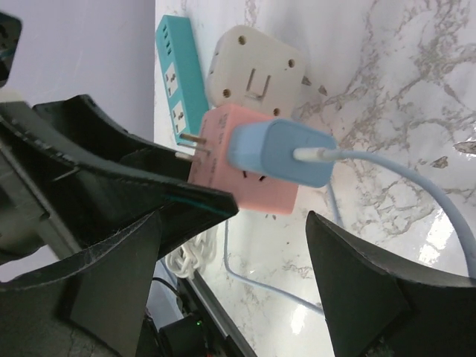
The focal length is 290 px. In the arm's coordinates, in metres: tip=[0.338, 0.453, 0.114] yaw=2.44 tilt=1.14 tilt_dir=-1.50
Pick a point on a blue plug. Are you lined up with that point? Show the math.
Blue plug: pixel (262, 148)
Going straight down, the gripper lands at: (351, 196)
Gap right in the picture ≈ 0.014 m, after correcting for the viewing angle (in raw pixels, the point is left of the landing spot)
Gap up in the picture ≈ 0.036 m
Picture right, in the arm's axes = (cos(yaw), sin(yaw)) = (cos(2.44), sin(2.44)) = (-0.764, 0.645)
Picture up, in the arm's axes = (-sin(yaw), cos(yaw)) = (-0.645, -0.764)
Move = gap right × picture right + gap up × picture up = 0.014 × (-0.764, 0.645) + 0.036 × (-0.645, -0.764) = (-0.034, -0.018) m
New position = tip + move = (0.338, 0.453) + (-0.034, -0.018) = (0.304, 0.435) m
Distance to move = √((-0.034)² + (-0.018)²) = 0.038 m
Lined up (within 0.02 m)? 0.038 ≥ 0.02, so no
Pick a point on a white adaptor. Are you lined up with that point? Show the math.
White adaptor: pixel (256, 71)
Going straight down, the gripper lands at: (351, 196)
Gap right in the picture ≈ -0.042 m
Gap up in the picture ≈ 0.086 m
Picture right, in the arm's axes = (cos(yaw), sin(yaw)) = (cos(2.44), sin(2.44)) = (-0.764, 0.645)
Picture up, in the arm's axes = (-sin(yaw), cos(yaw)) = (-0.645, -0.764)
Move = gap right × picture right + gap up × picture up = -0.042 × (-0.764, 0.645) + 0.086 × (-0.645, -0.764) = (-0.023, -0.093) m
New position = tip + move = (0.338, 0.453) + (-0.023, -0.093) = (0.315, 0.360) m
Distance to move = √((-0.023)² + (-0.093)²) = 0.096 m
Lined up (within 0.02 m)? 0.096 ≥ 0.02, so no
